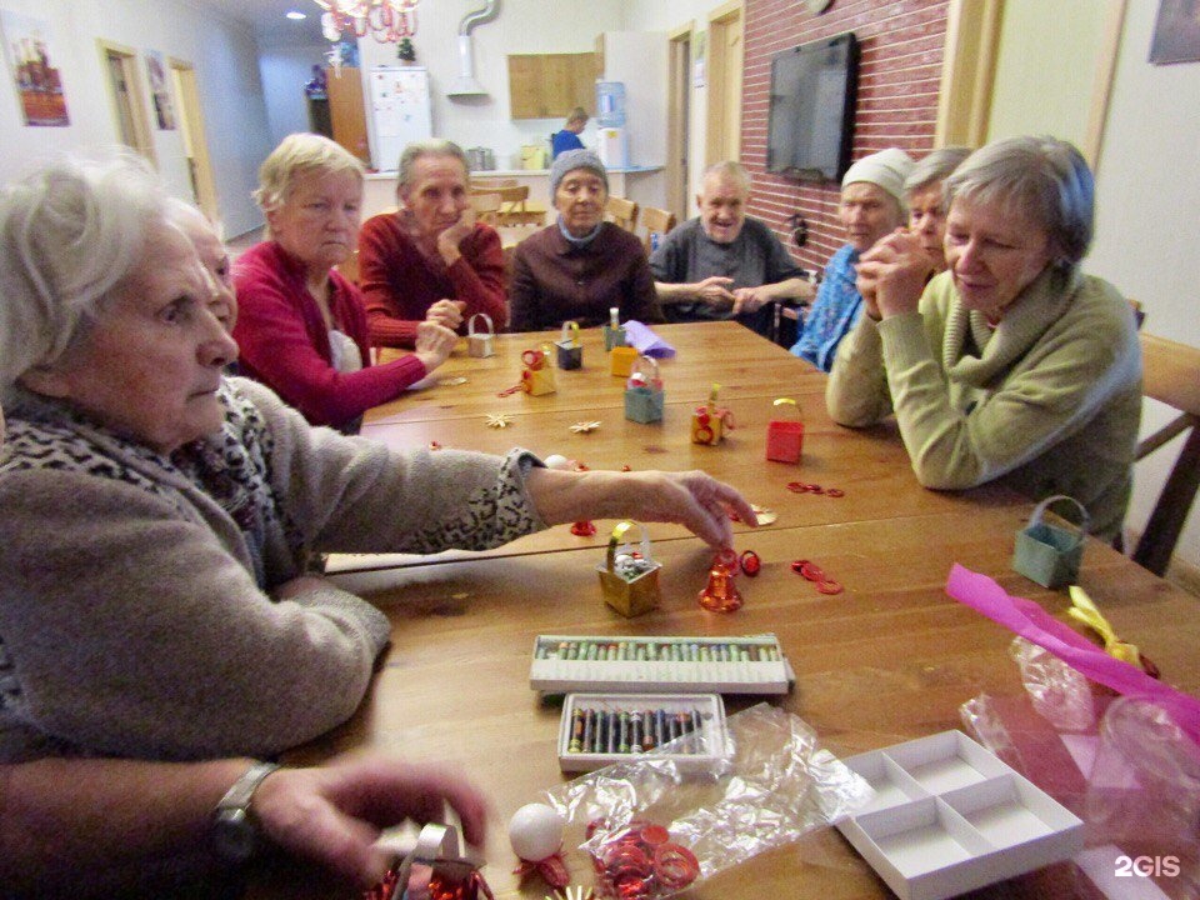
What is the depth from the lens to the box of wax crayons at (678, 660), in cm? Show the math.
Edges: (530, 665), (790, 665)
Real size across the view: about 27.5 cm
Size in the image = 790 - 530 = 260 px
Focal length: about 790 px
Depth = focal length * real size / size in the image = 790 * 27.5 / 260 = 83.6 cm
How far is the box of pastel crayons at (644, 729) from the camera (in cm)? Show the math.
Edges: (558, 734), (728, 729)
Real size across the view: about 16.3 cm
Size in the image = sqrt((728 - 558)^2 + (734 - 729)^2) = 170 px
Depth = focal length * real size / size in the image = 790 * 16.3 / 170 = 75.7 cm
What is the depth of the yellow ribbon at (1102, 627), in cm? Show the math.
Edges: (1068, 588), (1141, 667)
Real size across the view: about 12.0 cm
Size in the image = sqrt((1141 - 1068)^2 + (667 - 588)^2) = 108 px
Depth = focal length * real size / size in the image = 790 * 12.0 / 108 = 87.8 cm
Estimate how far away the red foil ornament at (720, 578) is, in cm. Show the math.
Edges: (720, 552), (720, 613)
Real size across the view: about 7.5 cm
Size in the image = 613 - 552 = 61 px
Depth = focal length * real size / size in the image = 790 * 7.5 / 61 = 97.1 cm
